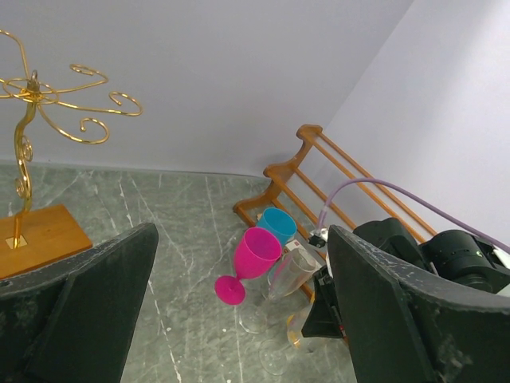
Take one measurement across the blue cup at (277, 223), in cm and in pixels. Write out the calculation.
Actual span ≈ 8.4 cm
Edges: (263, 212), (292, 236)
Span in the image = √((292 − 263)² + (236 − 212)²) = 38 px
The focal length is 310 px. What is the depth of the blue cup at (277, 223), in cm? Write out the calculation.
Distance = focal length × actual span ÷ span in the image = 310 × 8.4 ÷ 38 = 68.5 cm
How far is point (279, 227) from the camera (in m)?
0.734
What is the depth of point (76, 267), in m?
0.090
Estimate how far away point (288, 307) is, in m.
0.742
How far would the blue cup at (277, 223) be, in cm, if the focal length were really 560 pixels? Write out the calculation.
Distance = focal length × actual span ÷ span in the image = 560 × 8.4 ÷ 38 = 123.8 cm
